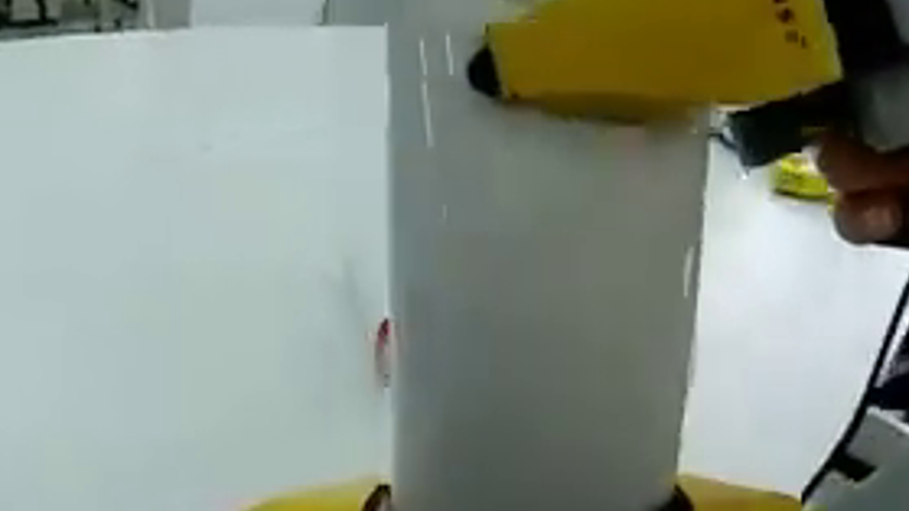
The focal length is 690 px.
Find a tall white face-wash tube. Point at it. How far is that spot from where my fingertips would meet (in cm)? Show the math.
Where the fingertips would meet: pixel (503, 426), depth ≈ 12.4 cm
Tall white face-wash tube: pixel (542, 248), depth ≈ 8.7 cm
Ahead = object depth − fingertip depth = 8.7 − 12.4 = -3.7 cm
Right of the fingertips ≈ 0.6 cm
Down from the fingertips ≈ -3.9 cm
Total distance = √(ahead² + right² + down²) = √((-3.7)² + 0.6² + (-3.9)²) = 5.4 cm
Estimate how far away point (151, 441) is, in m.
0.276
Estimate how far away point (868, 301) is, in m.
0.584
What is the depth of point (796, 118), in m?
0.156
